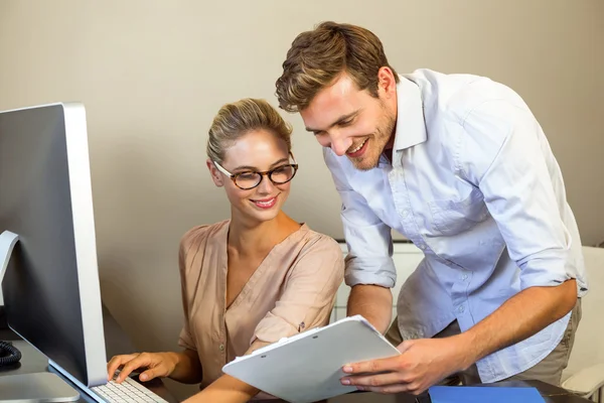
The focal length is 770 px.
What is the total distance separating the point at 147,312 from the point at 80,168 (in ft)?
5.79

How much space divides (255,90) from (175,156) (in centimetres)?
35

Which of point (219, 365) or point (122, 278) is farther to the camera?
point (122, 278)

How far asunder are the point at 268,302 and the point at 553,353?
69 centimetres

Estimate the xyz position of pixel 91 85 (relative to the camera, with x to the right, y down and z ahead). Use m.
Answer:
(-0.70, -0.38, 2.53)

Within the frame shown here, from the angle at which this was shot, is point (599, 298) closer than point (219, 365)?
No

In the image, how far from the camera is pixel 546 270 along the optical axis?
4.86 feet

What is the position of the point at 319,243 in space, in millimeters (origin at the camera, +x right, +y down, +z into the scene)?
(42, 99, 1823)

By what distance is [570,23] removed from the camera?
2920mm

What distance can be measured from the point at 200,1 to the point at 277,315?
1.32 meters

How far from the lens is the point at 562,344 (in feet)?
6.04

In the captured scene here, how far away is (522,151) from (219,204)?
1385mm

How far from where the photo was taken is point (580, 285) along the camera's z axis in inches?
71.5

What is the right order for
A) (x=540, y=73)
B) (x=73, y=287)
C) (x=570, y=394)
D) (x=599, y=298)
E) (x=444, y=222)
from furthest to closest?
(x=540, y=73), (x=599, y=298), (x=444, y=222), (x=570, y=394), (x=73, y=287)

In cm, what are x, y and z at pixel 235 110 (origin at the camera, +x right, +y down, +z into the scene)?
(-16, -22, 185)

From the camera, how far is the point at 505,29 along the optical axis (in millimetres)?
2826

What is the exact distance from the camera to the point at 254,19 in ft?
8.51

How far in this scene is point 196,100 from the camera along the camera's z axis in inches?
102

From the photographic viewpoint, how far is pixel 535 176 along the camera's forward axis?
1.48 meters

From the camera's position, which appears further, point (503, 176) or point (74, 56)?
point (74, 56)

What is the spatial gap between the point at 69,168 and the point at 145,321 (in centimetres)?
178

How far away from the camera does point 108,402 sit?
134 cm

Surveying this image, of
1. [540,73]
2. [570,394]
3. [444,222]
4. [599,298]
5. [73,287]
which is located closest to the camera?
[73,287]
